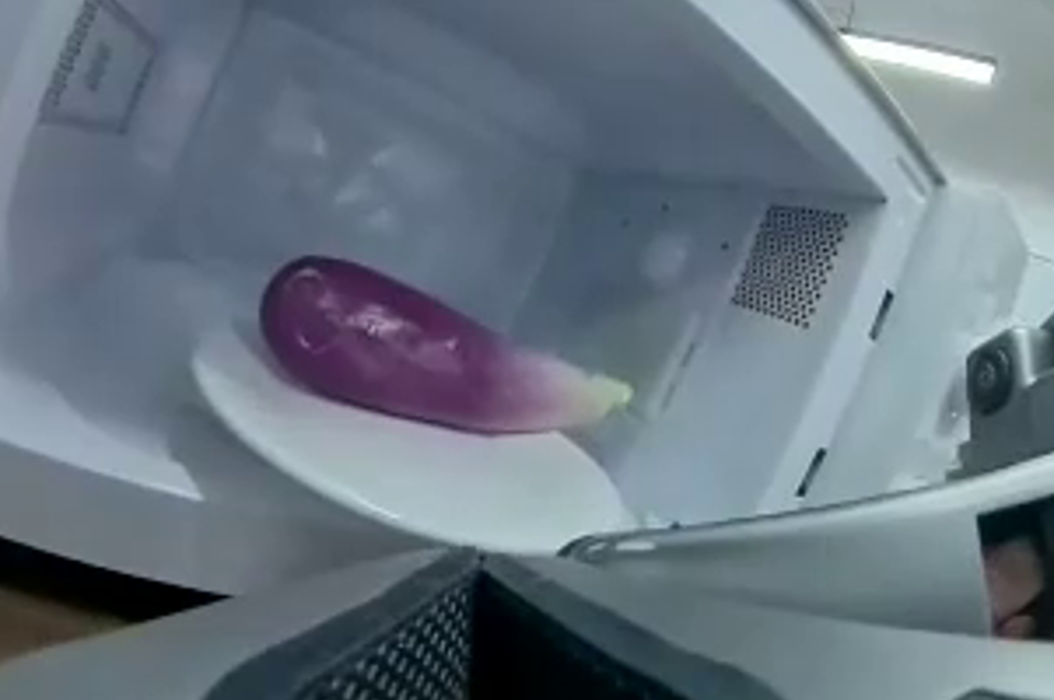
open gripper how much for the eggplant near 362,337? roughly 0.039 m
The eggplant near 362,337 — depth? Its depth is about 0.162 m.
